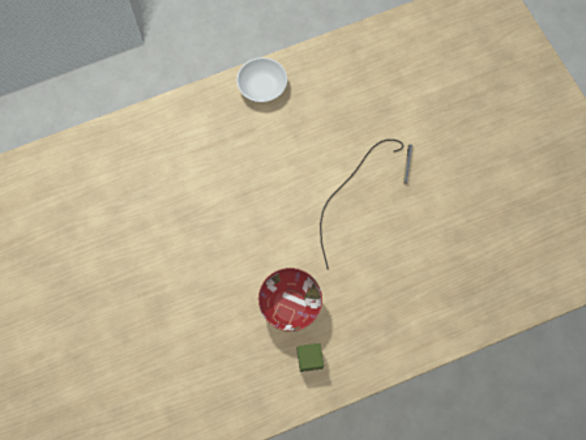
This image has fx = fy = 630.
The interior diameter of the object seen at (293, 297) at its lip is 0.106 m.
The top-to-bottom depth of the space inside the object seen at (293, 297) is 0.053 m.
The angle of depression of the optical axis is 70°.
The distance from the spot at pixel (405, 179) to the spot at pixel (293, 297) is 0.305 m.
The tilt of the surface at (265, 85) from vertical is 90°.
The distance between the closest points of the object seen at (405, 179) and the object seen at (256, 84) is 0.258 m.
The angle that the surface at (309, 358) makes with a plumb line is 90°.
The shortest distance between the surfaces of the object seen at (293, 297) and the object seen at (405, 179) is 0.263 m.
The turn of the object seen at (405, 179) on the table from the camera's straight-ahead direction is 7°.
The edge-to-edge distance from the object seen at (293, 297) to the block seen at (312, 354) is 0.024 m.
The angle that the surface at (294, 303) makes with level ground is 0°.
